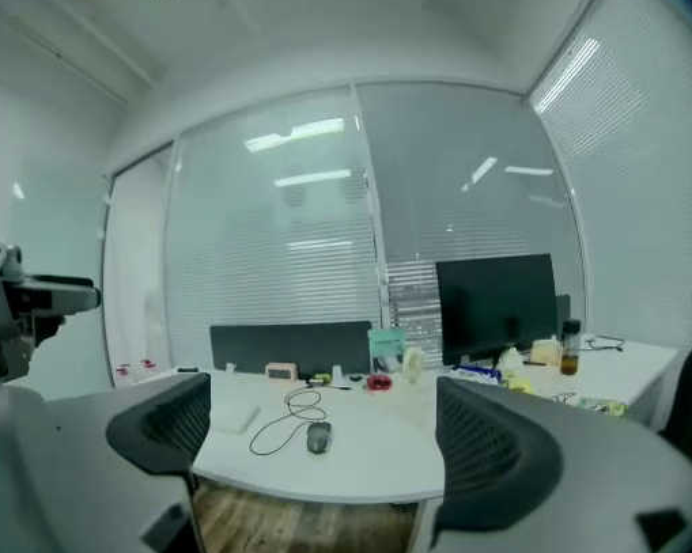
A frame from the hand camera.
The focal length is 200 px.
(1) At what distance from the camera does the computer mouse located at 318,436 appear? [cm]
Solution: 43.8 cm.
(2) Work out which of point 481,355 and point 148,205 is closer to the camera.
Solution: Point 481,355.
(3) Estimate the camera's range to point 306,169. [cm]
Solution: 104.7 cm.
